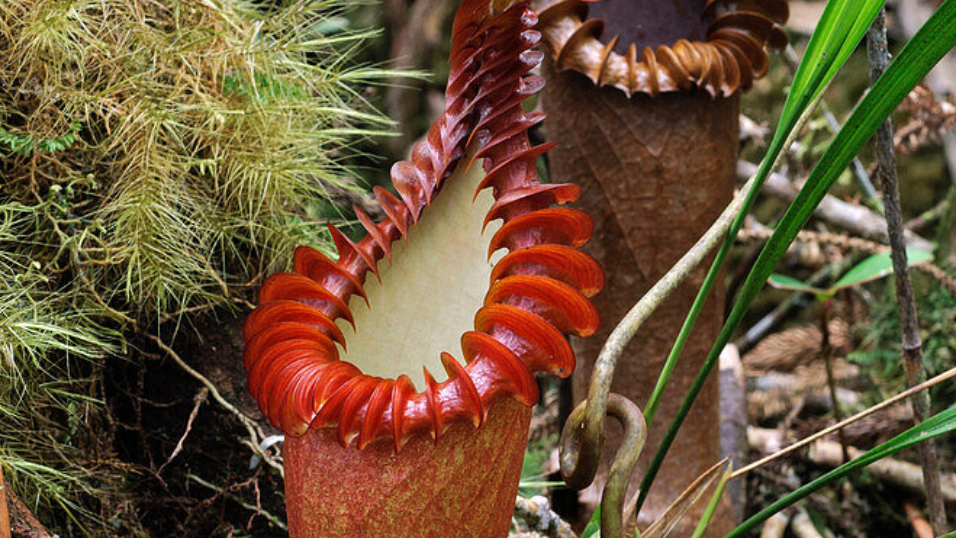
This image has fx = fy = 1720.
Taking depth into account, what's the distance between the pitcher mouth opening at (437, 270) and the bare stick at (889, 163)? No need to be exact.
roughly 10 cm
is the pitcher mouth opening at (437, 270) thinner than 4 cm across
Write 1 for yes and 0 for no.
0
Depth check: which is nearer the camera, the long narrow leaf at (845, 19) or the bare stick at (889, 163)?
the long narrow leaf
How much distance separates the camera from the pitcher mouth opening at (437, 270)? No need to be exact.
roughly 34 cm
